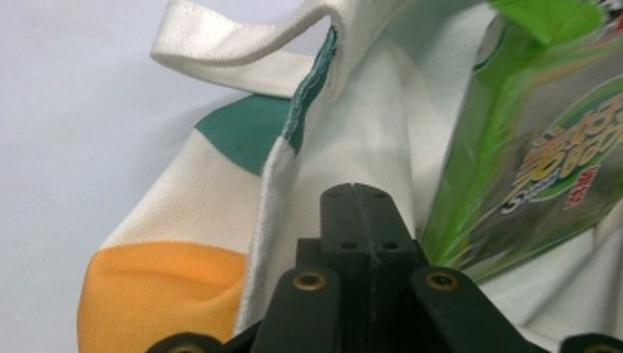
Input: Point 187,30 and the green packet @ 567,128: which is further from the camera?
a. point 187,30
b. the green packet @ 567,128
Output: a
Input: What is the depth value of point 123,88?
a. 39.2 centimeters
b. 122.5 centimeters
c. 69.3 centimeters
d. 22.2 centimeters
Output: d
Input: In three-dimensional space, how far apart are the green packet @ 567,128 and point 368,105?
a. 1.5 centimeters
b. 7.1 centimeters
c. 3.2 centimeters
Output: b
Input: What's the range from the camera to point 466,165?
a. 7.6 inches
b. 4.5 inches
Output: b
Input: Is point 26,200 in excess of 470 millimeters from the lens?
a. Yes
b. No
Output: b
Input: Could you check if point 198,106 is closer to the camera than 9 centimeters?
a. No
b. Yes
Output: a
